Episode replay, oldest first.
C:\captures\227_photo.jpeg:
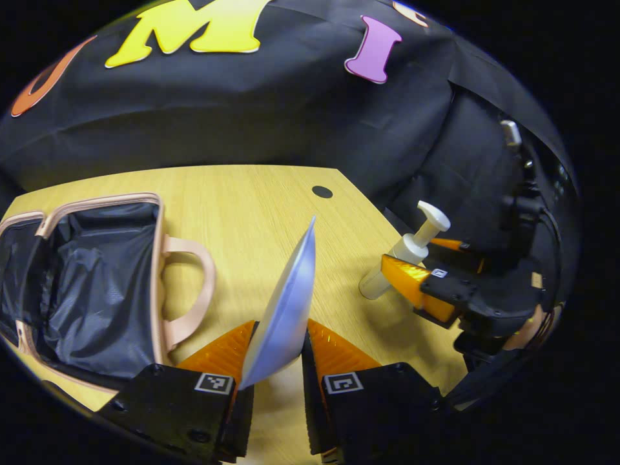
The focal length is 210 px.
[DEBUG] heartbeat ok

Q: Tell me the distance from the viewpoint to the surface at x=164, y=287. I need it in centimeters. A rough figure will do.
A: about 21 cm
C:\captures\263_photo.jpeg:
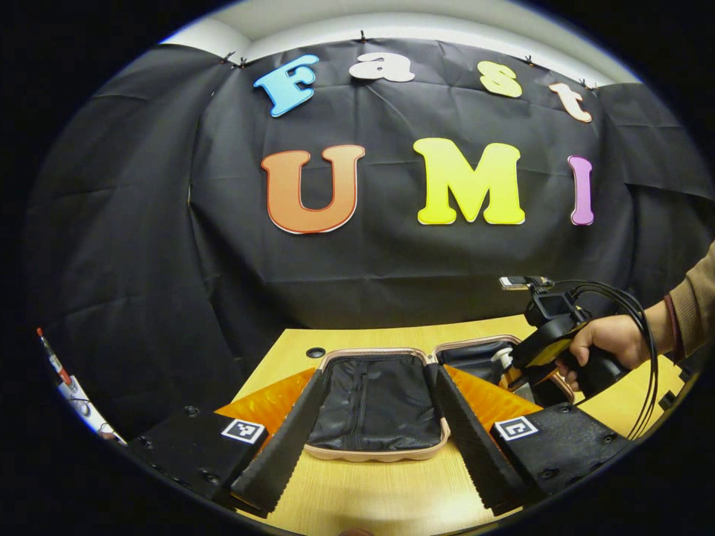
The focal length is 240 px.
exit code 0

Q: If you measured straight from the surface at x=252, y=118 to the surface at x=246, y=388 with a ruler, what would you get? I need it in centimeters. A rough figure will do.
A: about 92 cm
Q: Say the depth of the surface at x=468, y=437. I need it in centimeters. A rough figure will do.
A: about 7 cm
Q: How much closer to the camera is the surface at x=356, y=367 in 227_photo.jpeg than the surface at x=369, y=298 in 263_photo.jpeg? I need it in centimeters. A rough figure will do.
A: 61 cm
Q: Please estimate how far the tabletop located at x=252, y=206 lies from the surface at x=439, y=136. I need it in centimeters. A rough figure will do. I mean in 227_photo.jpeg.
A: about 65 cm
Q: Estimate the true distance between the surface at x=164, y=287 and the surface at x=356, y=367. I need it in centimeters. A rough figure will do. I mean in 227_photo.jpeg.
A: about 25 cm
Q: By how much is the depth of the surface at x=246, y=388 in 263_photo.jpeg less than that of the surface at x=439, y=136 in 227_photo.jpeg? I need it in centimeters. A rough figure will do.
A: 9 cm
